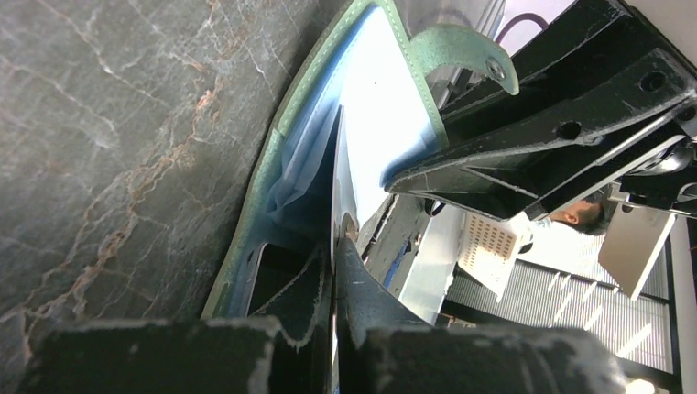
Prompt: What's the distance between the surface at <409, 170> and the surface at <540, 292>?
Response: 4.425 m

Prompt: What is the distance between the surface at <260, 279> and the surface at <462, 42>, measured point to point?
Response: 0.119 m

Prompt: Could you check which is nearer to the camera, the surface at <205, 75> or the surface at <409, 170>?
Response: the surface at <205, 75>

